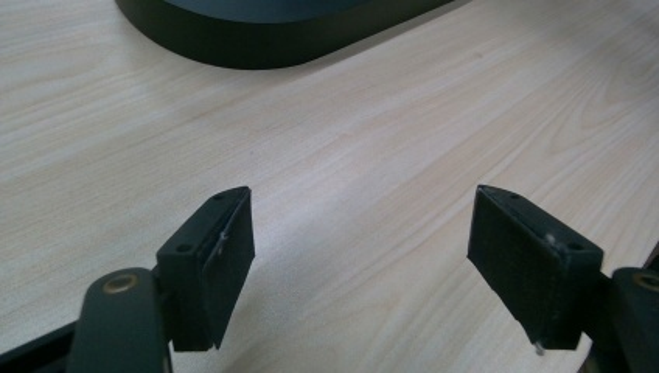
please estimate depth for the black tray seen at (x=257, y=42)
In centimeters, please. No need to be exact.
17 centimeters
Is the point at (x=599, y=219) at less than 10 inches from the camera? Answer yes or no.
Yes
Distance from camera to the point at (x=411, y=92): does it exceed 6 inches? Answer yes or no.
Yes
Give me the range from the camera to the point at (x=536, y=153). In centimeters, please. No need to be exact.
20 centimeters
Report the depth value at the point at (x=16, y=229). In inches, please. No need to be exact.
5 inches
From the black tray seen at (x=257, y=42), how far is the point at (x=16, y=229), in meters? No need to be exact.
0.13 meters
